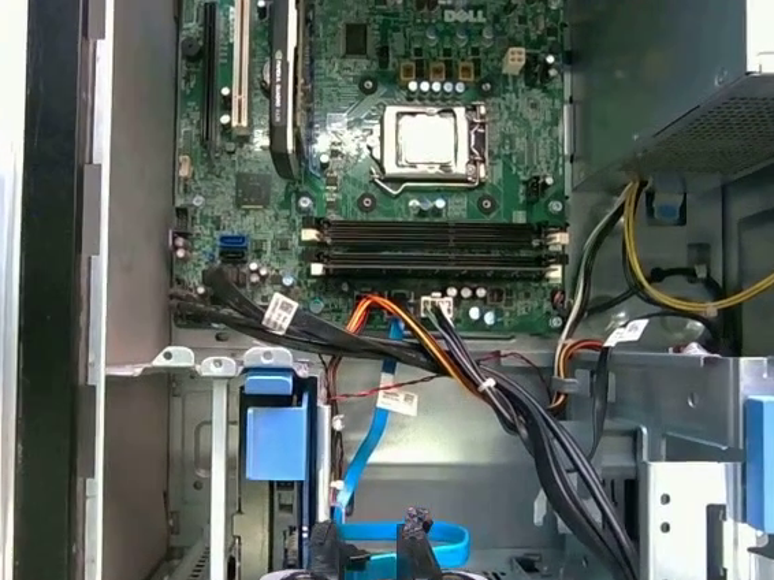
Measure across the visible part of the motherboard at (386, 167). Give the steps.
Actual size ≈ 24.2 cm
Endpoints: (177, 167), (564, 167)
Apparent size = 564 - 177 = 387 px
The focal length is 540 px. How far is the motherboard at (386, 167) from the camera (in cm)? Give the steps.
Depth = focal length · actual size / apparent size = 540 · 24.2 / 387 = 33.8 cm
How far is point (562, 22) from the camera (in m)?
0.343
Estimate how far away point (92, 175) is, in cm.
18.5
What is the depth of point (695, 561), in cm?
19.0
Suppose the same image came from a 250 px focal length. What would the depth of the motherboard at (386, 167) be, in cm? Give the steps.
Depth = focal length · actual size / apparent size = 250 · 24.2 / 387 = 15.6 cm
